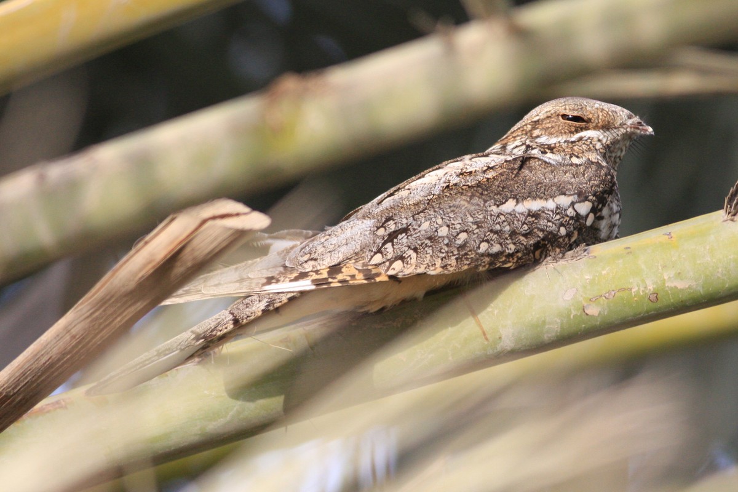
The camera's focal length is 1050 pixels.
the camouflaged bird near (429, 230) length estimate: 10.2in
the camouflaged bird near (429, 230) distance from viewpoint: 17.2in
